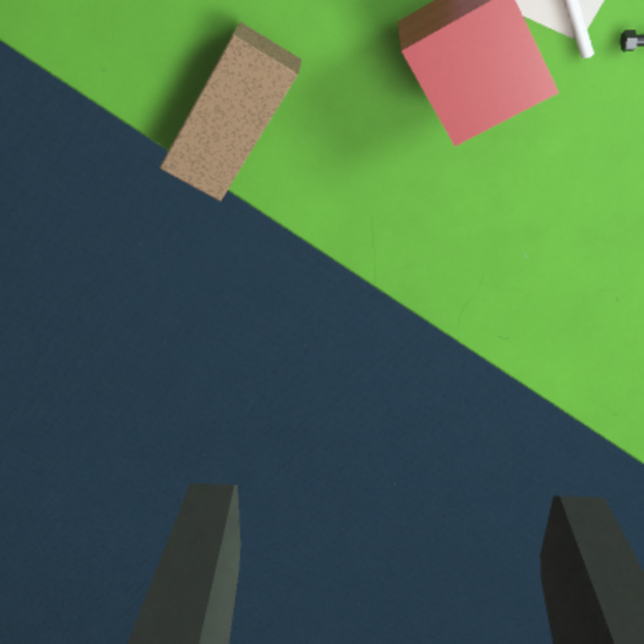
[request] Is the cube at pixel <475, 57> within 0.9 in of the gripper's line of approach?
1) Yes 2) No
[reply] 2
[request] With 28 in more along my pointing direction, would I still be short of the cube at pixel <475, 57>?
1) No 2) Yes
[reply] 1
[request] To grab the box at pixel <232, 111>, do I steer left or right?
1) right 2) left
[reply] 2
